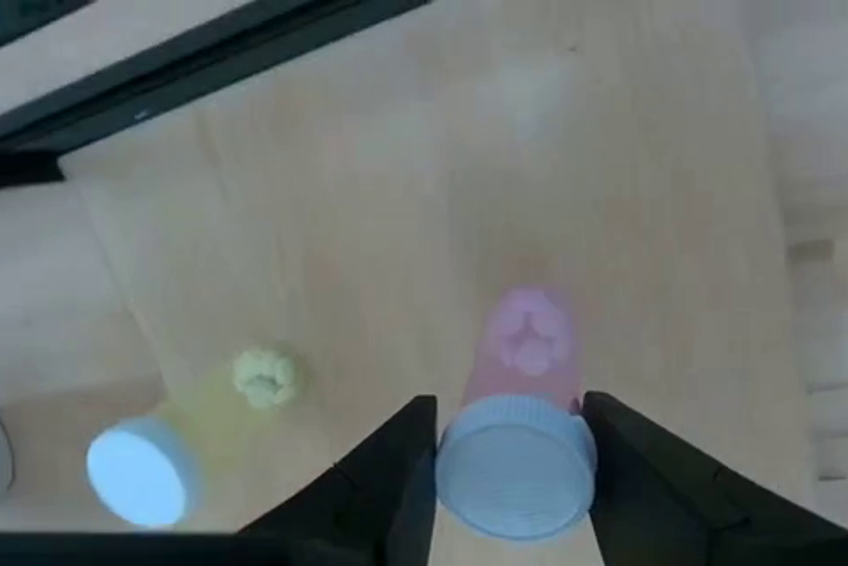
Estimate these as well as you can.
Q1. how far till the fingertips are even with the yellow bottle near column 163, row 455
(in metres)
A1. 0.013

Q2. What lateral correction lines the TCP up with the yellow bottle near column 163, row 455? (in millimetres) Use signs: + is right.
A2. -75

